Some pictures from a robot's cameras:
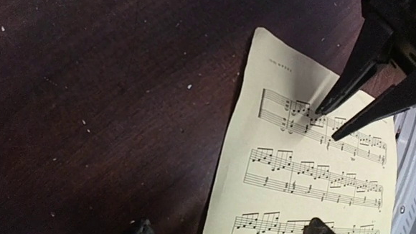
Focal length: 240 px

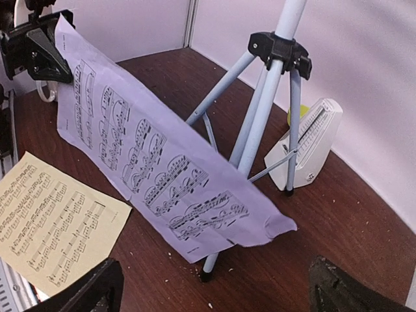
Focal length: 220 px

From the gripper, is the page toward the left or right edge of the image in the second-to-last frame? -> right
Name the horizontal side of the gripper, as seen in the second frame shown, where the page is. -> left
